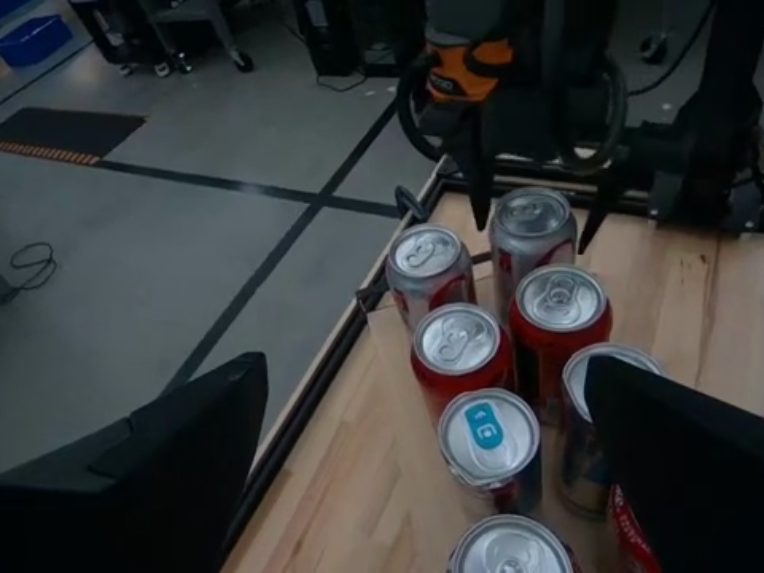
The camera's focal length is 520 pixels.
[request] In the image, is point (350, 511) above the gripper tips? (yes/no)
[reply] No
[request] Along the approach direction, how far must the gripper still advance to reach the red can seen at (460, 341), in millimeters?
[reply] 194 mm
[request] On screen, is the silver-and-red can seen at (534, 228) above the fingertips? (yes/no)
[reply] Yes
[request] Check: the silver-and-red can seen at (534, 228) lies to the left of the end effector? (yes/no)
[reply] No
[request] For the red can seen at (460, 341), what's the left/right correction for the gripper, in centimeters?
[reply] 3.7 cm right
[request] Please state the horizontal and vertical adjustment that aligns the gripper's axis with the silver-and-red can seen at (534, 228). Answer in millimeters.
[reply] 96 mm right, 28 mm down
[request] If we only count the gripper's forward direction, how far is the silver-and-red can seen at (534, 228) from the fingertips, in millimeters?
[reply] 266 mm
